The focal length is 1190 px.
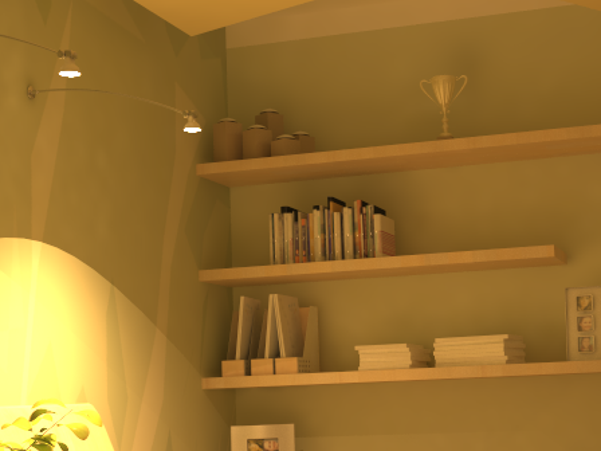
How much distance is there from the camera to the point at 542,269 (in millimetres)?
4313

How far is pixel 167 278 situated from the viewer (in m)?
4.23

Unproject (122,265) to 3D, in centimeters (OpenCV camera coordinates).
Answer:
(-58, 13, 395)

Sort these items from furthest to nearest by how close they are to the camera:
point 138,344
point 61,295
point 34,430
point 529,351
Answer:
point 529,351 > point 138,344 > point 61,295 > point 34,430

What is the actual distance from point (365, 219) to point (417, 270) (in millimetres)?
266

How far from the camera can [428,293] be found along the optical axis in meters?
4.45

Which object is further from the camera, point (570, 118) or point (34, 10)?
point (570, 118)

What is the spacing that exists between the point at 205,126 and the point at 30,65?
1168 mm

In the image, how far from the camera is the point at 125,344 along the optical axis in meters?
3.92

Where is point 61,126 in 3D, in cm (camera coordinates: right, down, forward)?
(-71, -29, 368)

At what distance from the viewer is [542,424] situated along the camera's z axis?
167 inches

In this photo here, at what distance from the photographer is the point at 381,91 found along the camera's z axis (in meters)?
4.62

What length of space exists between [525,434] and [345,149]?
4.02 feet

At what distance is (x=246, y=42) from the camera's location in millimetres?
4859

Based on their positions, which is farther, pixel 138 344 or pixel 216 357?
pixel 216 357

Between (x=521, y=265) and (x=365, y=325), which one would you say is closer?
(x=521, y=265)

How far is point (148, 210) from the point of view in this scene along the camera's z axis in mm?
4148

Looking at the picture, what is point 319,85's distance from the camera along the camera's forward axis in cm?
472

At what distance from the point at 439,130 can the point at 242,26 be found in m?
0.94

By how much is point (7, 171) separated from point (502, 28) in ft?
6.55

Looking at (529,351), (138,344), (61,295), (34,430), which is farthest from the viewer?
(529,351)

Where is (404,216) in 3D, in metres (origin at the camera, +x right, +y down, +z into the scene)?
(0.40, -0.03, 4.53)

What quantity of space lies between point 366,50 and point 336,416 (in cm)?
142
